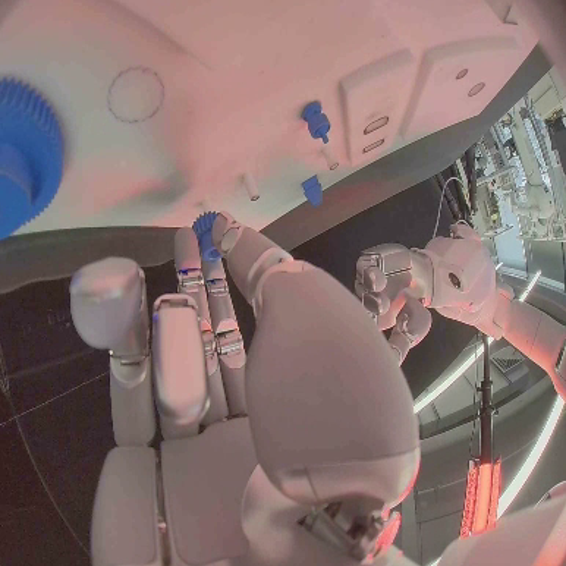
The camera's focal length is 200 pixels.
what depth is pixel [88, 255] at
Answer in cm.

12.5

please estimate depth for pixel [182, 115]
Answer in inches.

2.9

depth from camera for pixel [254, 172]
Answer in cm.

15.9

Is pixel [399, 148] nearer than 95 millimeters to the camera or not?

no

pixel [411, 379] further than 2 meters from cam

no

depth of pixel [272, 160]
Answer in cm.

15.4

